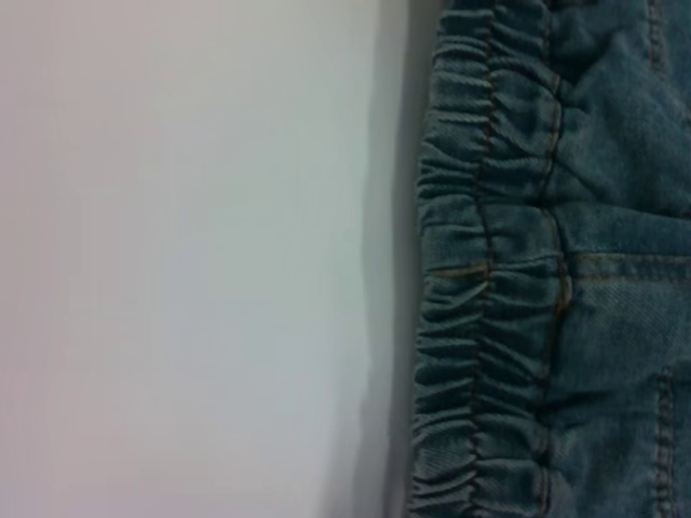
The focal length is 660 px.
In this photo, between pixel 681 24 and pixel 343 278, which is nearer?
pixel 343 278

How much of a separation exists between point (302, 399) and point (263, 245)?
0.044 metres

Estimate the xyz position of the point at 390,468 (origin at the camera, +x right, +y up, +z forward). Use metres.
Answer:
(0.015, -0.061, 0.193)

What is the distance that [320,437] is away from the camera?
7.21 inches

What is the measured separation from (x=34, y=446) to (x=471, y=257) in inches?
5.13

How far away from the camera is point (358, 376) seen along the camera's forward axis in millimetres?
191

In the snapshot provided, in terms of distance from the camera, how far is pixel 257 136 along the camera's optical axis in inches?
7.29

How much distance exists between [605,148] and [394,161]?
0.077m

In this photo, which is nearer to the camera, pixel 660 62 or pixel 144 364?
pixel 144 364

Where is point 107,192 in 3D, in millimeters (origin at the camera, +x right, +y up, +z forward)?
(-58, 17, 166)

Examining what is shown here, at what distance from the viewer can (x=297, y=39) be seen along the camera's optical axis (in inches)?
7.65

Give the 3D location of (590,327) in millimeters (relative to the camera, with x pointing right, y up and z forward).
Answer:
(78, -20, 206)

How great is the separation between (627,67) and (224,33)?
14.4 centimetres

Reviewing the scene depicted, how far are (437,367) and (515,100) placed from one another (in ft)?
0.303

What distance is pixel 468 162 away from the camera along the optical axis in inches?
8.35

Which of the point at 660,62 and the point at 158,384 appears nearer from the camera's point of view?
the point at 158,384

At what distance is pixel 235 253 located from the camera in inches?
7.02

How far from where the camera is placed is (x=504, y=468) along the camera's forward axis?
198mm

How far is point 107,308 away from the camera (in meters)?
0.162

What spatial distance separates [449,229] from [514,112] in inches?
1.87

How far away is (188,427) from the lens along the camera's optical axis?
0.167 m
